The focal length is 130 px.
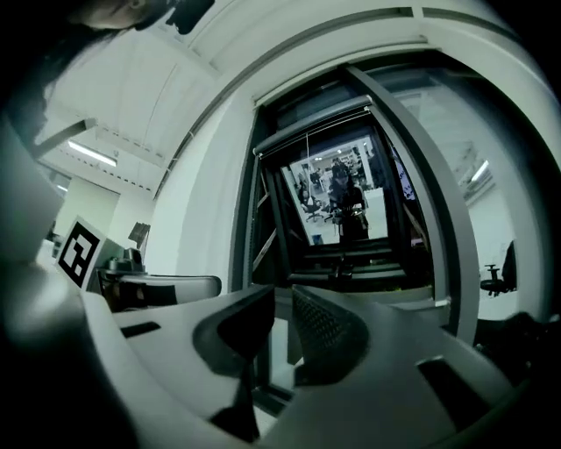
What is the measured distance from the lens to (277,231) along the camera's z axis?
2.582 feet

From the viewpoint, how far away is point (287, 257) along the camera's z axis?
787mm

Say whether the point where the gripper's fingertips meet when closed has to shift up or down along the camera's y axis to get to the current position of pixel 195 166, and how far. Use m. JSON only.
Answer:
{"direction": "up", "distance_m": 0.320}

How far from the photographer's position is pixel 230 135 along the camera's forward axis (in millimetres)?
678

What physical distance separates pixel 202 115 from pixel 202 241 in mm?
1559

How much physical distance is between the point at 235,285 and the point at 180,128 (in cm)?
200.8

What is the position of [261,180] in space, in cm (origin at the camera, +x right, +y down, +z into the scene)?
(-11.4, -23.8, 75.6)

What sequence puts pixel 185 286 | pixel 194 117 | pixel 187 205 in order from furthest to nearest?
pixel 194 117 > pixel 187 205 > pixel 185 286

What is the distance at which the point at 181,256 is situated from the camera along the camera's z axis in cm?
39.6

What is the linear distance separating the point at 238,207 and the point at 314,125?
548 millimetres

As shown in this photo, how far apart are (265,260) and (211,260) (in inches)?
10.77

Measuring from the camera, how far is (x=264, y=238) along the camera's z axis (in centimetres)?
70.1

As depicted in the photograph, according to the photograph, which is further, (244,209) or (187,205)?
(244,209)

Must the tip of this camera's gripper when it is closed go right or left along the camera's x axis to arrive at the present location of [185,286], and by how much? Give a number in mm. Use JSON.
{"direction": "left", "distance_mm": 83}

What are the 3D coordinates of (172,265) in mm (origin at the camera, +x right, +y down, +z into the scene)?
(-390, 160, 383)

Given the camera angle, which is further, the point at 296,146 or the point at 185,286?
the point at 296,146

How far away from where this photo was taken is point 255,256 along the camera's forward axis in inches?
24.03

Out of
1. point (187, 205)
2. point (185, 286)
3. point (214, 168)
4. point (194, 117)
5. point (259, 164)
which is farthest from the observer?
point (194, 117)

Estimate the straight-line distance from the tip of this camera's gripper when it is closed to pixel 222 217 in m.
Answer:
0.546

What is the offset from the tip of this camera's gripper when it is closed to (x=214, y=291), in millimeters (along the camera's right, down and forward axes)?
(-63, 21, 14)

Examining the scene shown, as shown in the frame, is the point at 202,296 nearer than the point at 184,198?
Yes

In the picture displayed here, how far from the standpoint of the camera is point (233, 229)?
60.7 centimetres

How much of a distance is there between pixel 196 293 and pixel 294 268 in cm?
77.8

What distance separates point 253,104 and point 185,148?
4.238ft

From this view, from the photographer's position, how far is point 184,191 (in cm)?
52.8

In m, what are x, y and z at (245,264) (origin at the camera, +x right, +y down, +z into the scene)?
(-0.155, 0.192, 0.557)

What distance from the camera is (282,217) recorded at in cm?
81.8
